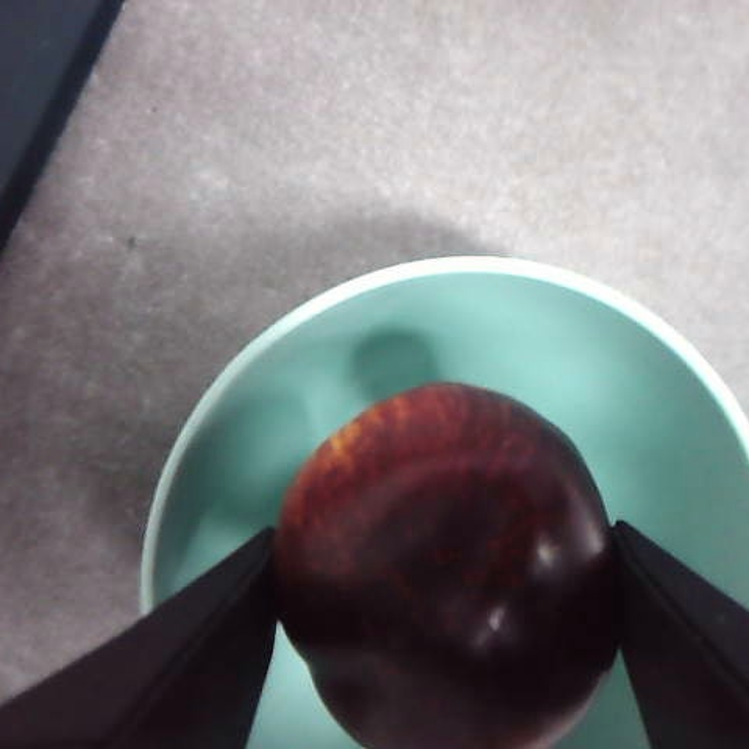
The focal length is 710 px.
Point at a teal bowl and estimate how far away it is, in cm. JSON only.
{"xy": [521, 328], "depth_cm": 15.4}
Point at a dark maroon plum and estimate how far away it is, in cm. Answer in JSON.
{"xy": [445, 554], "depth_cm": 10.0}
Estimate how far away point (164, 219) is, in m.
0.184
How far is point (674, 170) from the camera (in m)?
0.195
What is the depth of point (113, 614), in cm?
18.1
